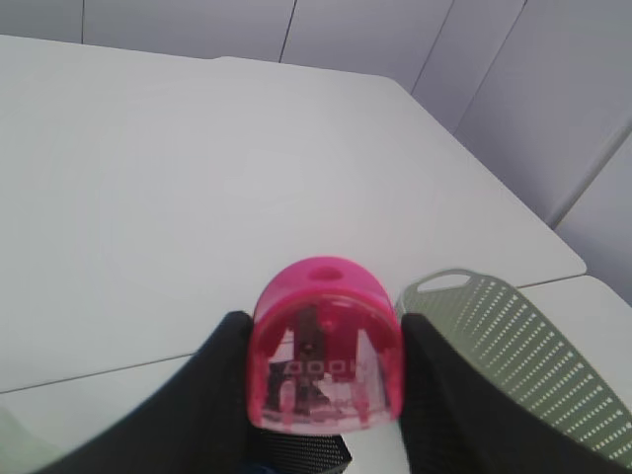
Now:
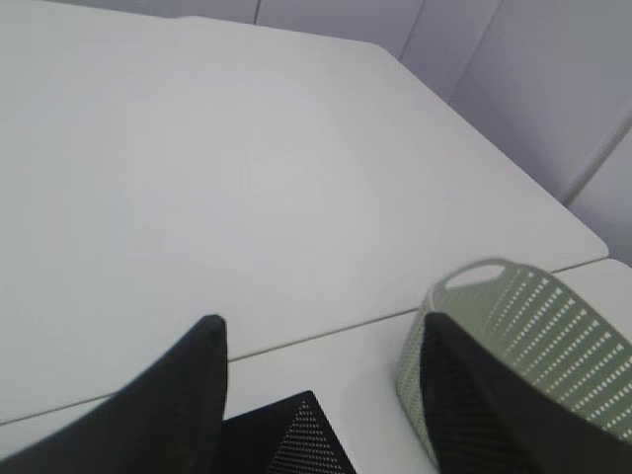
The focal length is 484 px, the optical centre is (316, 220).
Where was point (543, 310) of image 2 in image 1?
[503, 313]
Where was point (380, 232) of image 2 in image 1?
[377, 247]
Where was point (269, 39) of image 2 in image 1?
[290, 77]
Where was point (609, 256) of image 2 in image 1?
[587, 273]
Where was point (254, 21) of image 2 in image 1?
[279, 60]
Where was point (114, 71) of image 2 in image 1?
[160, 109]
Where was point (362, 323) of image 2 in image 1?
hidden
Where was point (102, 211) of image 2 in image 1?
[153, 225]
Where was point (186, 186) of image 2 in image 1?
[217, 206]
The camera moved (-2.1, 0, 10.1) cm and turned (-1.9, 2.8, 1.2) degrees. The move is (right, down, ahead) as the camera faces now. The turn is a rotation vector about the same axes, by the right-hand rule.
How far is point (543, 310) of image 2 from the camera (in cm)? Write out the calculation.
In image 1: (503, 313)
Lens distortion: small
Corrected for the turn = (503, 313) rotated by (1.9, -2.8, -1.2) degrees = (477, 291)
Shift in x = 477 − 543 = -66 px
Pixels from centre = 477 − 316 = 161 px
Depth = (focal length × move right − pixels from centre × move ahead) / shift = (484 × (-2.1) − 161 × 10.1) / (-66) = (-1016.4 − 1626.1) / (-66) = -2642.5 / (-66) = 40.0 cm
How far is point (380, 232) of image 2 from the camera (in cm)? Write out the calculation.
In image 1: (377, 247)
Lens distortion: small
Corrected for the turn = (377, 247) rotated by (1.9, -2.8, -1.2) degrees = (353, 230)
Shift in x = 353 − 380 = -27 px
Pixels from centre = 353 − 316 = 37 px
Depth = (focal length × move right − pixels from centre × move ahead) / shift = (484 × (-2.1) − 37 × 10.1) / (-27) = (-1016.4 − 373.7) / (-27) = -1390.1 / (-27) = 51.5 cm
